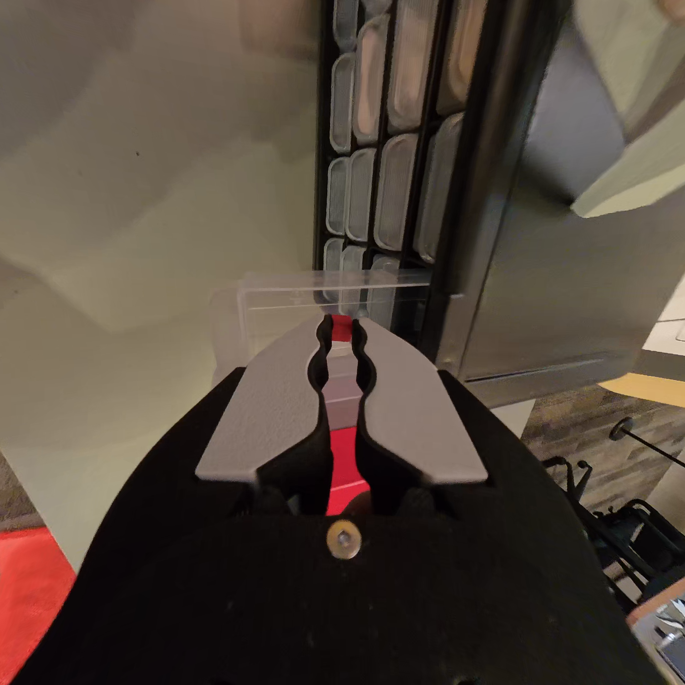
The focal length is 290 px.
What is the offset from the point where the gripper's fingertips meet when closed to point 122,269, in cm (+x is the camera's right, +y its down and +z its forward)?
(-19.1, -5.3, 10.5)

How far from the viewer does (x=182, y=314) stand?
28.0 cm

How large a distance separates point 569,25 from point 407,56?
7.3 cm

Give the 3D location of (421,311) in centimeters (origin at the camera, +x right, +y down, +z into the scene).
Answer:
(4.5, -1.7, 16.4)

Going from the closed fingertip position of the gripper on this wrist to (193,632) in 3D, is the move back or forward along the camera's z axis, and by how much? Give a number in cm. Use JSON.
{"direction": "back", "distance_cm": 10.4}

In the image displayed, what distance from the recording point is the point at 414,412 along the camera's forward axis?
79 mm

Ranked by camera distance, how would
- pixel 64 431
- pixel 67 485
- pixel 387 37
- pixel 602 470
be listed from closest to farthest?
pixel 387 37 → pixel 64 431 → pixel 67 485 → pixel 602 470

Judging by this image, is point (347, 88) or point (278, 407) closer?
point (278, 407)

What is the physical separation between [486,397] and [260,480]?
12.2cm

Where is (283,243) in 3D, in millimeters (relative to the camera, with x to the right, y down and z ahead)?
(-59, -98, 285)

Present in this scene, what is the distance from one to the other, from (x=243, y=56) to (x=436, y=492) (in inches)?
12.18

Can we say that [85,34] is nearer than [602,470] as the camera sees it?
Yes

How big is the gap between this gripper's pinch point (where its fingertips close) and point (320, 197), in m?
0.171

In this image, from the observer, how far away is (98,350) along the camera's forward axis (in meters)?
0.268

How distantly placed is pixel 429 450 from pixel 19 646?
153.8 centimetres

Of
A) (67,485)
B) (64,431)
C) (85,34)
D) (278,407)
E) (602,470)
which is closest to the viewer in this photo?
(278,407)

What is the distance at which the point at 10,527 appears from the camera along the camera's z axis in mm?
1025

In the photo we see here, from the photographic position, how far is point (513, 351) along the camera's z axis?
136 mm

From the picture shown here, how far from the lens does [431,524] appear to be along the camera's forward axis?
5.2cm

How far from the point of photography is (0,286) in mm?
226

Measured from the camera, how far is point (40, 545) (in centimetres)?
104.7

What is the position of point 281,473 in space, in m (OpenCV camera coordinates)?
(-0.014, 0.030, 0.065)

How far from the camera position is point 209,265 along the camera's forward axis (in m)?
0.271

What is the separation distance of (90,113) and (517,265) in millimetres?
295

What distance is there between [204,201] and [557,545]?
0.298m

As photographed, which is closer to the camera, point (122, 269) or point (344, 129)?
point (344, 129)

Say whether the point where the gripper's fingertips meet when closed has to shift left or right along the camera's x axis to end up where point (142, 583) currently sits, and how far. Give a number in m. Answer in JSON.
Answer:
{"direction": "left", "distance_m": 0.031}
